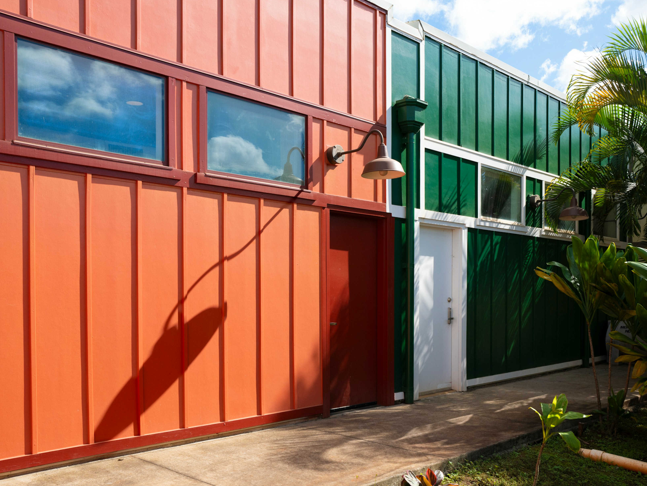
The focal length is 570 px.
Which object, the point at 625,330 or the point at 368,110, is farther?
the point at 625,330

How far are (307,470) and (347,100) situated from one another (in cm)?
438

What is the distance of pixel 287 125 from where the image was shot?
637cm

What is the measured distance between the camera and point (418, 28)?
26.6ft

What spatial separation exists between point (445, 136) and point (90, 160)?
536cm

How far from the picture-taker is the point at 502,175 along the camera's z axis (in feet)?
31.9

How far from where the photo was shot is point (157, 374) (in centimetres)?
514

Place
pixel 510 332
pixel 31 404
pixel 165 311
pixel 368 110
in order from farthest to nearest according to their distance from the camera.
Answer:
1. pixel 510 332
2. pixel 368 110
3. pixel 165 311
4. pixel 31 404

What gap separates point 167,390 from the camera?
17.1 feet

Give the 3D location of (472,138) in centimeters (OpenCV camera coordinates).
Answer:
(234, -164, 904)

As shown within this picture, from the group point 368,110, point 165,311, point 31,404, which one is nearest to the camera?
point 31,404

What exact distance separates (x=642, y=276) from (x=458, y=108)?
15.0 feet

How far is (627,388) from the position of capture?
622cm

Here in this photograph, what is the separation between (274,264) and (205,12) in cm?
262

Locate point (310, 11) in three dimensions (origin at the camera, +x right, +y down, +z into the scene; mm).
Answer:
(-149, -2653, 6633)

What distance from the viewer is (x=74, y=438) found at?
4.61 meters

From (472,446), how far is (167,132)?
4.07 metres

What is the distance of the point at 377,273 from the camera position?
24.5 feet

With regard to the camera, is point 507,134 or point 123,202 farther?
point 507,134

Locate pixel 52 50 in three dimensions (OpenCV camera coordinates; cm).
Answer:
(-218, -154, 463)

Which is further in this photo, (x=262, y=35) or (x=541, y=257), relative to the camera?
(x=541, y=257)

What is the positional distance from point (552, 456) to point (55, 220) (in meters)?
4.89

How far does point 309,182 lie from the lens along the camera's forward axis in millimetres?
6527
